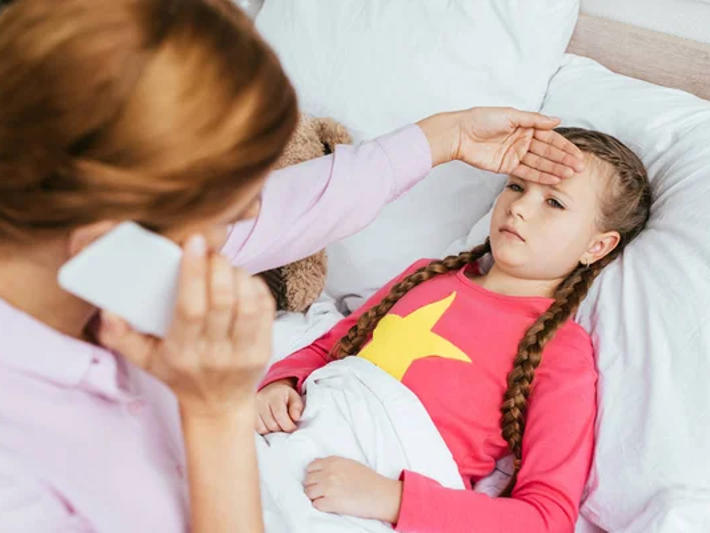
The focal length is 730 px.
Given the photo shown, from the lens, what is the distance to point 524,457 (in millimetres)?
1031

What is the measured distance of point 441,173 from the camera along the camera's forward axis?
144 centimetres

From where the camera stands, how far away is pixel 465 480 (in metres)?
1.09

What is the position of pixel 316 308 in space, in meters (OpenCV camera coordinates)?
(-0.08, 0.08, 1.46)

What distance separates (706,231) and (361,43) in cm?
80

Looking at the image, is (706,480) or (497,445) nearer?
(706,480)

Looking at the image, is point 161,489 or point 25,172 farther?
point 161,489

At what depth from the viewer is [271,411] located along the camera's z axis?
1.08m

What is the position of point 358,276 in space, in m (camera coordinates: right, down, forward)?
(0.01, 0.02, 1.48)

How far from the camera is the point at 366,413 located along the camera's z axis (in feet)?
3.43

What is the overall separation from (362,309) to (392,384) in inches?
10.1

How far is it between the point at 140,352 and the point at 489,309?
27.5 inches

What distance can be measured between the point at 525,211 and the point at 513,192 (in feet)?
0.22

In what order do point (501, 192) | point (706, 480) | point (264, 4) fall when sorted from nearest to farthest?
point (706, 480) < point (501, 192) < point (264, 4)

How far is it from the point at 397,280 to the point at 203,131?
2.88 feet

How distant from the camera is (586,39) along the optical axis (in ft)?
4.99

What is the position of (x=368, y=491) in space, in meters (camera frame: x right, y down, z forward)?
(0.02, 0.29, 0.96)

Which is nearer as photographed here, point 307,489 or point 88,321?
point 88,321

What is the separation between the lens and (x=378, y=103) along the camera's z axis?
1.49 meters

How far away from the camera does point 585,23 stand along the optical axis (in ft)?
4.99

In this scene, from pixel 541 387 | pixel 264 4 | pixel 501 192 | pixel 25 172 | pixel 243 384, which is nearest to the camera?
pixel 25 172

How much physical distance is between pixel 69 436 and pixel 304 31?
4.00ft

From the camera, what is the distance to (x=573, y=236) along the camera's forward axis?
3.83ft
